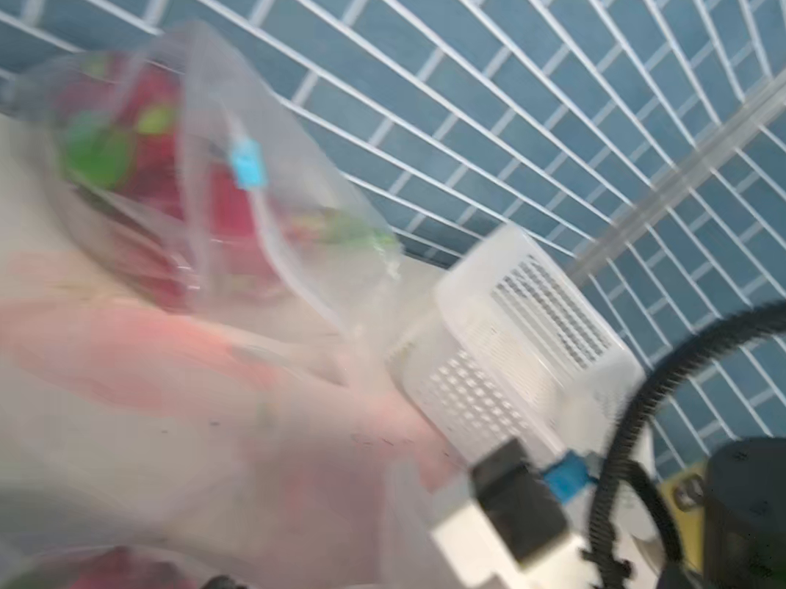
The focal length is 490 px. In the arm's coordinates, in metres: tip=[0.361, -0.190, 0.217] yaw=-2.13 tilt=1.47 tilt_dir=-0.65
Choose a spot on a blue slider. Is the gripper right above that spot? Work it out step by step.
Blue slider: at (244, 167)
Where the gripper would land: below the image
Error right in the image ≈ -0.085 m
Error up in the image ≈ 0.207 m
Image right, in the arm's axes = (cos(yaw), sin(yaw)) = (cos(-2.13), sin(-2.13)) = (-0.531, -0.848)
Image up, in the arm's axes = (-sin(yaw), cos(yaw)) = (0.848, -0.531)
Move = error right × image right + error up × image up = -0.085 × (-0.531, -0.848) + 0.207 × (0.848, -0.531) = (0.221, -0.038) m
New position = tip + move = (0.361, -0.190) + (0.221, -0.038) = (0.582, -0.228) m
Length of the move = √(0.221² + (-0.038)²) = 0.224 m
Lined up (within 0.02 m)? 0.224 ≥ 0.02, so no
